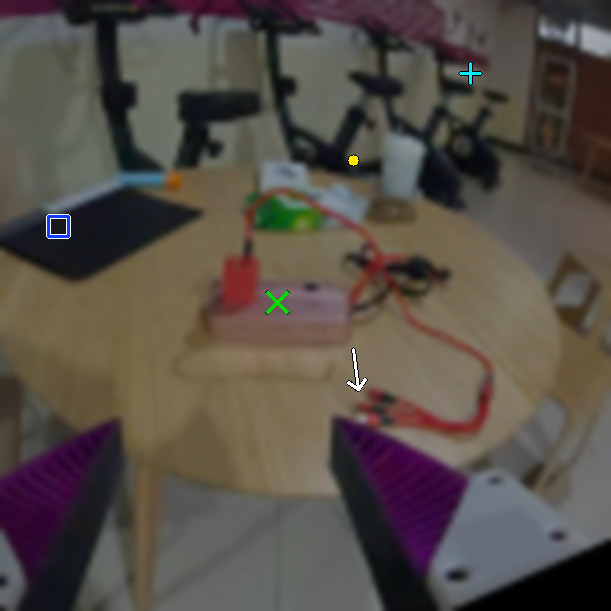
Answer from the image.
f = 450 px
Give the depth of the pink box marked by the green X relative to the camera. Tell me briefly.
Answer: Close to 50.5 centimeters.
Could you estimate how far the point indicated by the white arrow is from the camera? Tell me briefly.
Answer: 44.3 centimeters, roughly.
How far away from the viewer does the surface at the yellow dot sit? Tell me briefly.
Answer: Roughly 399.5 centimeters.
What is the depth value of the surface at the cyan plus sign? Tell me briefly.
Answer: About 533.4 centimeters from the camera.
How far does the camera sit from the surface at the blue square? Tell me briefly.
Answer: 64.3 centimeters.
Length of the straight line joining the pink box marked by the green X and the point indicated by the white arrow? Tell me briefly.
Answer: Straight line: 13.7 centimeters.
